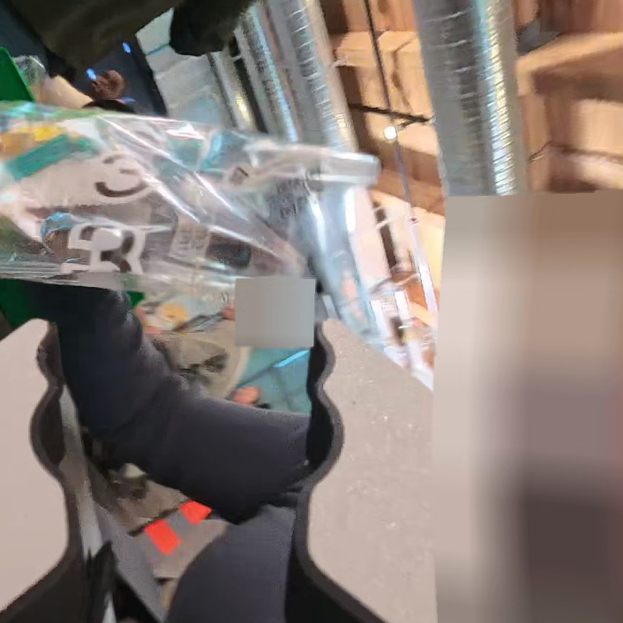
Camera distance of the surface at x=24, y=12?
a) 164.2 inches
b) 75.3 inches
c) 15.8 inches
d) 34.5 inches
d
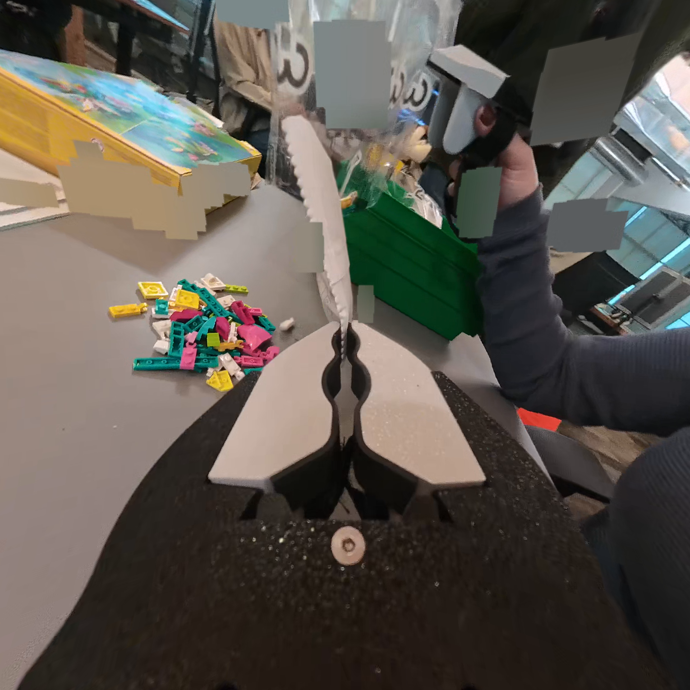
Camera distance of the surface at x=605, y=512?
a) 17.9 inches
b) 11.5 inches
b
